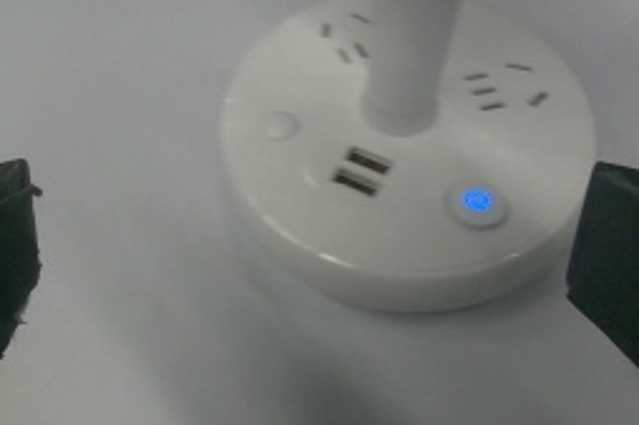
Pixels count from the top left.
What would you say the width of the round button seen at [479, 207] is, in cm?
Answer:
1.5 centimetres
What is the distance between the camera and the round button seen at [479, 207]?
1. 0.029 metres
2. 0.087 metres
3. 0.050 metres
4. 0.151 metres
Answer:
4
